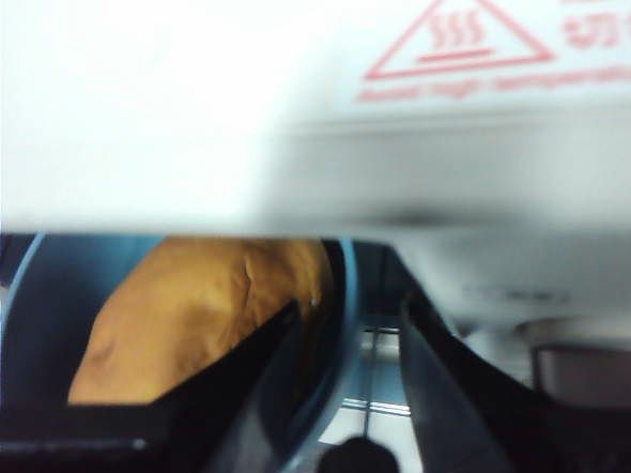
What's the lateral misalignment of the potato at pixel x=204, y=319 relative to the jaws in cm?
left 3.9 centimeters
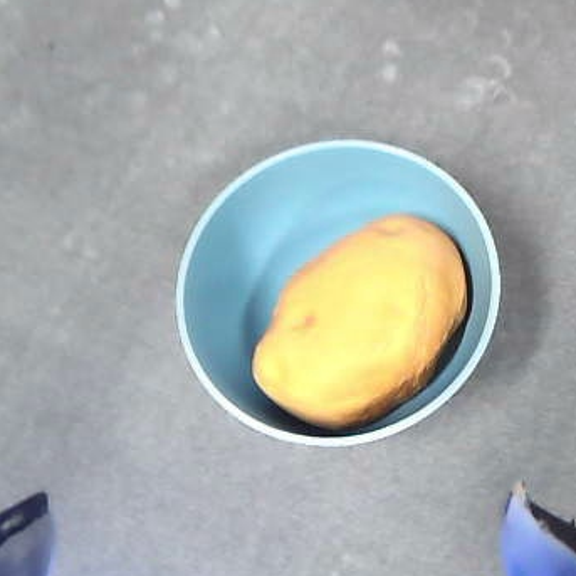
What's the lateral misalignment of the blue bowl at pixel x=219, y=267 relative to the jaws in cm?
left 2.4 centimeters
